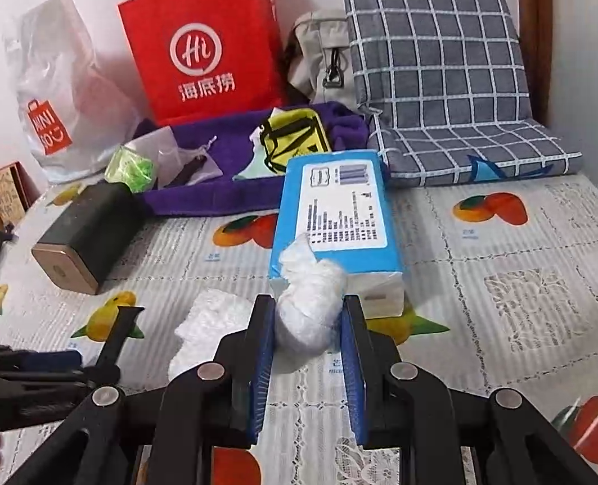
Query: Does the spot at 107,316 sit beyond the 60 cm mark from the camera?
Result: nope
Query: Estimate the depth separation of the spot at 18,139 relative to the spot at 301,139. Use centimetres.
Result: Looks like 28.2 cm.
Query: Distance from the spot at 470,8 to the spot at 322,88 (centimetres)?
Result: Estimated: 26.5 cm.
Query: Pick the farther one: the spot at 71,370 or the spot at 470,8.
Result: It would be the spot at 470,8.
